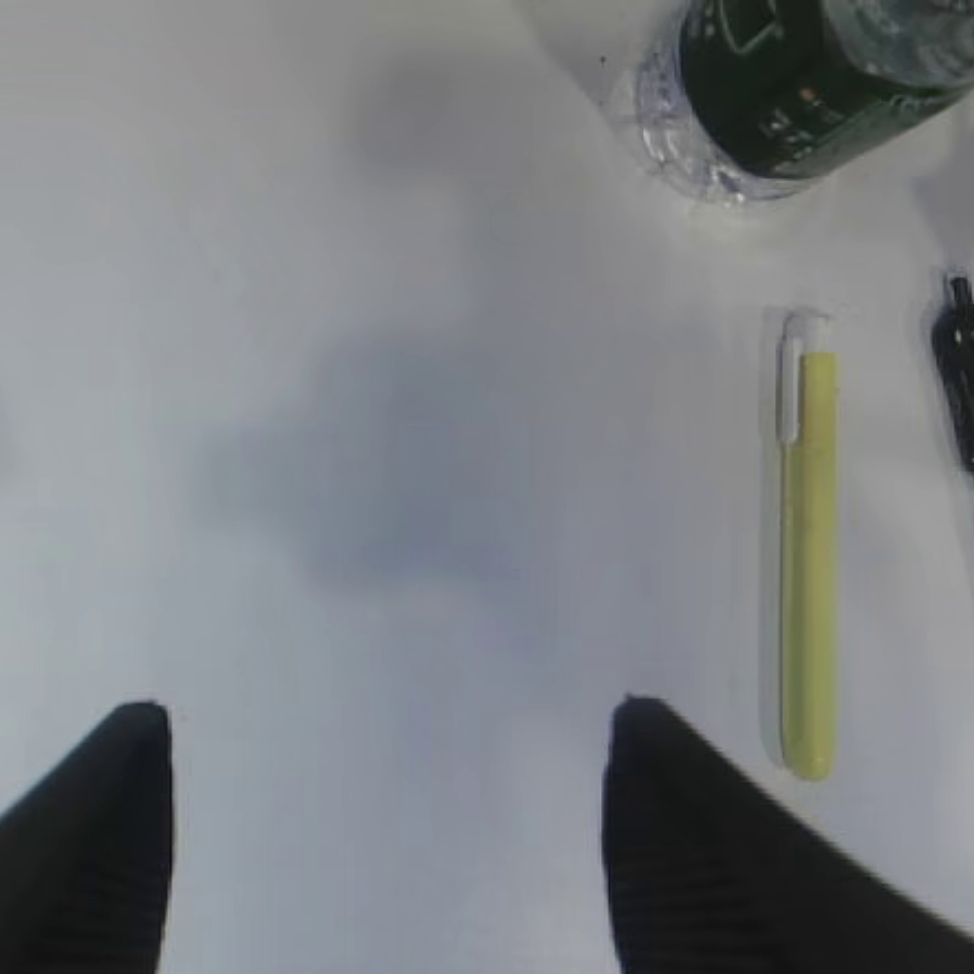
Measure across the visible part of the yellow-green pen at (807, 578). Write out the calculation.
Physical span ≈ 13.2 cm
Endpoints: (807, 311), (807, 778)
Apparent span = 778 - 311 = 467 px
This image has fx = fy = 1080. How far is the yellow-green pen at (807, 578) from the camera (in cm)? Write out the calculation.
Depth = focal length × physical span / apparent span = 1080 × 13.2 / 467 = 30.5 cm
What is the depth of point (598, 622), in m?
0.292
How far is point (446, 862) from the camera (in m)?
0.275
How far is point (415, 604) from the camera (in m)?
0.280
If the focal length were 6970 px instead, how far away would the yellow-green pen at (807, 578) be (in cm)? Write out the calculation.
Depth = focal length × physical span / apparent span = 6970 × 13.2 / 467 = 197.0 cm
